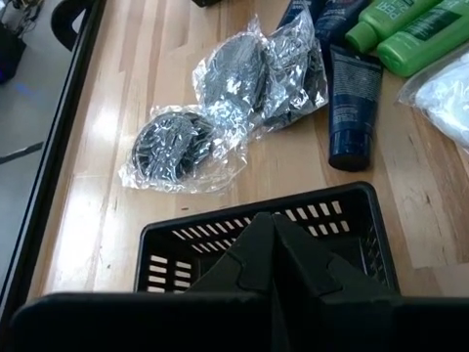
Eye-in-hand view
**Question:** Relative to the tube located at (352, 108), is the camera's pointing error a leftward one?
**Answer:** yes

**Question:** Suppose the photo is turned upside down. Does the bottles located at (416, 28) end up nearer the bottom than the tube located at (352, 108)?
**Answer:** yes

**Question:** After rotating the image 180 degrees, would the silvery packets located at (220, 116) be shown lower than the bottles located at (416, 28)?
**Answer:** no

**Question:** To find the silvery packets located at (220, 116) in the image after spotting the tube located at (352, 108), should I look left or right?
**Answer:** left

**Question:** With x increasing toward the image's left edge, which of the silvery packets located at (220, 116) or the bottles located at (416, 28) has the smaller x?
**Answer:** the bottles

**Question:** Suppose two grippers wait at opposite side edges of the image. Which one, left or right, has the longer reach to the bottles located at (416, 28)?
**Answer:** left

